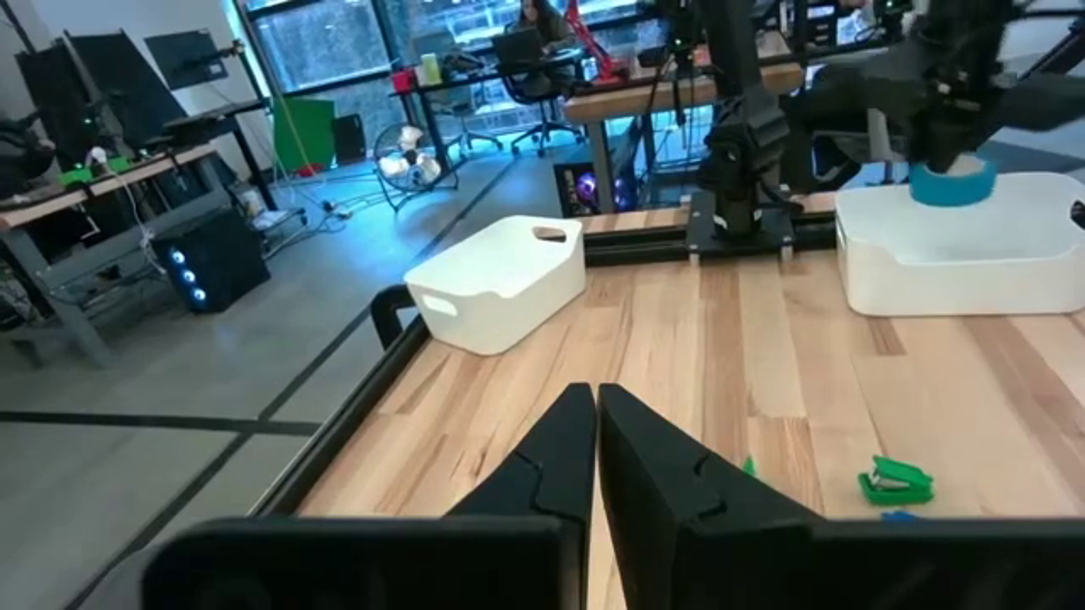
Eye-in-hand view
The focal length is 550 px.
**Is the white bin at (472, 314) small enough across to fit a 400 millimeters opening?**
yep

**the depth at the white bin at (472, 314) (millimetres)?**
575

